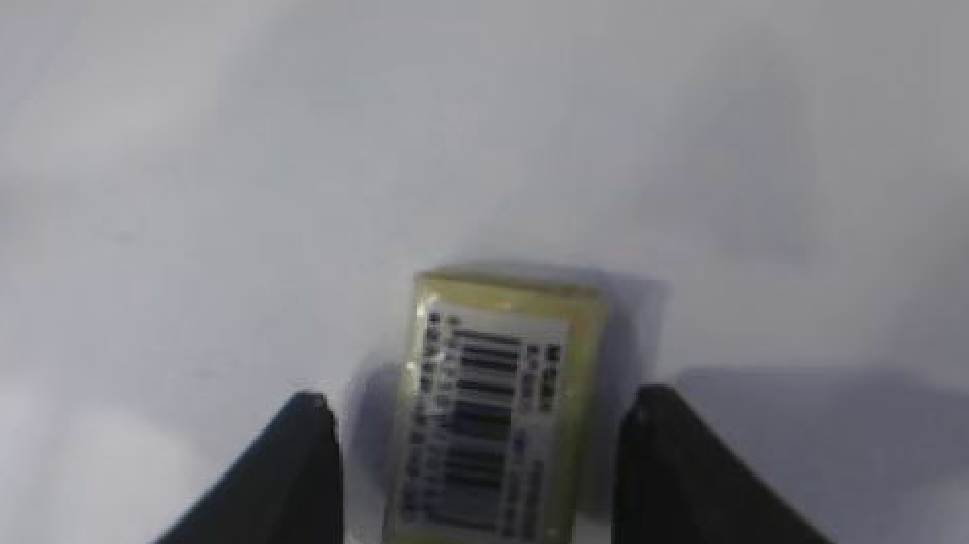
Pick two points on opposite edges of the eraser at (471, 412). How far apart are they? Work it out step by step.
True size ~ 2.1 cm
Edge pixels: (397, 400), (585, 431)
Apparent size = sqrt((585 - 397)**2 + (431 - 400)**2) = 191 px
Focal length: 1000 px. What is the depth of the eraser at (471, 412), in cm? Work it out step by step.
Distance from the camera = focal length * true size / apparent size = 1000 * 2.1 / 191 = 11.0 cm
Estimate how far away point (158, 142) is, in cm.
12.7
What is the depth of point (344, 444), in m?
0.126
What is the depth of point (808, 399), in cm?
11.9
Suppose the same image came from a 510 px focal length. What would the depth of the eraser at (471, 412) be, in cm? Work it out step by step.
Distance from the camera = focal length * true size / apparent size = 510 * 2.1 / 191 = 5.6 cm
